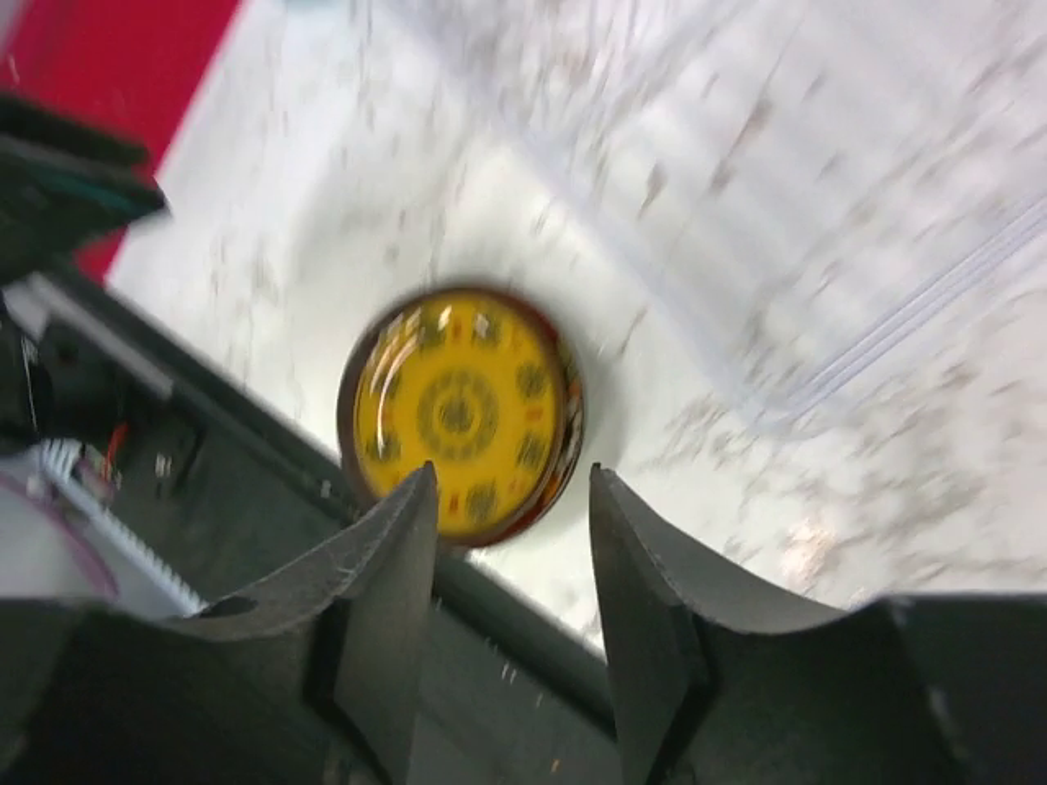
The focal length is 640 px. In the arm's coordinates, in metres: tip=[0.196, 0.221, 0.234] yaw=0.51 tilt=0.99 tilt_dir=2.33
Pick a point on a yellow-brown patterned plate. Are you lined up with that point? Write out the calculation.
Yellow-brown patterned plate: pixel (463, 383)
Spot straight below the gripper: (659, 460)
Gap right in the image ≈ -0.105 m
Gap up in the image ≈ 0.045 m
Image right, in the arm's axes = (cos(yaw), sin(yaw)) = (cos(0.51), sin(0.51)) = (0.873, 0.488)
Image up, in the arm's axes = (-sin(yaw), cos(yaw)) = (-0.488, 0.873)
Move = gap right * image right + gap up * image up = -0.105 * (0.873, 0.488) + 0.045 * (-0.488, 0.873) = (-0.114, -0.012) m
Goal = tip + move = (0.196, 0.221) + (-0.114, -0.012) = (0.082, 0.209) m
Length of the move = sqrt((-0.114)^2 + (-0.012)^2) = 0.115 m
Lined up (within 0.02 m)? 0.115 >= 0.02, so no
